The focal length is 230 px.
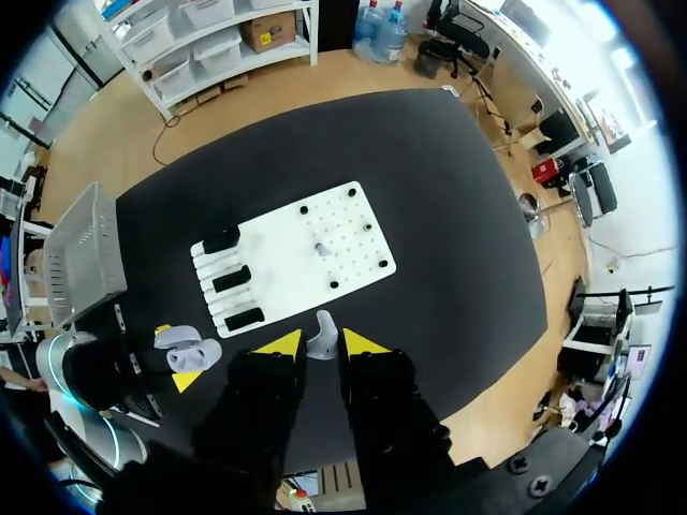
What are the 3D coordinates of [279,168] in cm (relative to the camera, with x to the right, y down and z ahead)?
(-8.4, -13.6, 35.5)

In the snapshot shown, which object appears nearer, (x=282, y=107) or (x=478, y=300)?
(x=478, y=300)

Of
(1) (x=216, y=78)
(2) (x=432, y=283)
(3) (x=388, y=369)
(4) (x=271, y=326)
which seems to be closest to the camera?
(3) (x=388, y=369)

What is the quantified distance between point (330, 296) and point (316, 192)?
163 mm

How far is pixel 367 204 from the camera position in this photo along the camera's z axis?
0.350 metres

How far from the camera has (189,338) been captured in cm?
14.7

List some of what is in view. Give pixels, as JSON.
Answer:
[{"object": "small pale earbud", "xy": [323, 339]}]

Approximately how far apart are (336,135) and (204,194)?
0.255 meters

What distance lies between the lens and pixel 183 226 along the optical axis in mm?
334

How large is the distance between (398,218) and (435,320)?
0.594ft

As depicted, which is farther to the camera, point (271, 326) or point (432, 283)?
point (432, 283)

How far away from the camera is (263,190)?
0.350 meters

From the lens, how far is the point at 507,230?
0.371 m

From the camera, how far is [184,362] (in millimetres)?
147

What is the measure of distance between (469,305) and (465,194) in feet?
0.681

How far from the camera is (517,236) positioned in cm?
37.3

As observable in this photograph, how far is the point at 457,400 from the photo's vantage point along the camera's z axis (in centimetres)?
32.1

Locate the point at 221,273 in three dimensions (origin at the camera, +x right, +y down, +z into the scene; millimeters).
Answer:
(-168, 35, 323)
